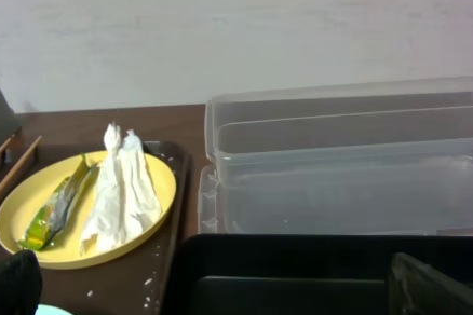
Input: How much reach is still needed along the approach axis to get level with the yellow plate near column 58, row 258?
Output: 17.9 cm
Input: Is the yellow plate to your left, gripper-wise? Yes or no?
Output: yes
